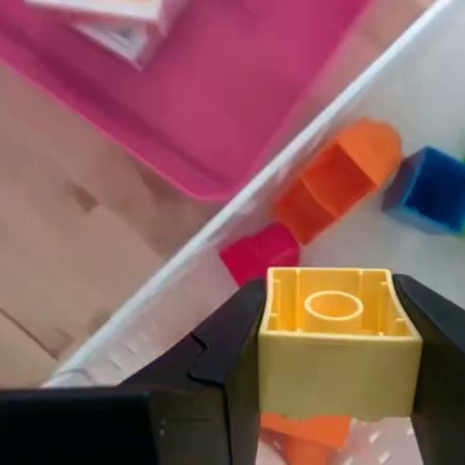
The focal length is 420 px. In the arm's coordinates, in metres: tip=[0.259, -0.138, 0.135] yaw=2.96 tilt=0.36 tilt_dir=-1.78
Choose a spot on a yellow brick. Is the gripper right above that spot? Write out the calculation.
Yellow brick: pixel (339, 322)
Where the gripper would land: (335, 303)
Gap right in the image ≈ -0.001 m
Gap up in the image ≈ -0.001 m
Image right, in the arm's axes = (cos(yaw), sin(yaw)) = (cos(2.96), sin(2.96)) = (-0.984, 0.181)
Image up, in the arm's axes = (-sin(yaw), cos(yaw)) = (-0.181, -0.984)
Move = gap right × image right + gap up × image up = -0.001 × (-0.984, 0.181) + (-0.001) × (-0.181, -0.984) = (0.001, 0.001) m
New position = tip + move = (0.259, -0.138) + (0.001, 0.001) = (0.260, -0.137) m
Length of the move = √(0.001² + 0.001²) = 0.001 m
Lined up (within 0.02 m)? 0.001 < 0.02, so yes
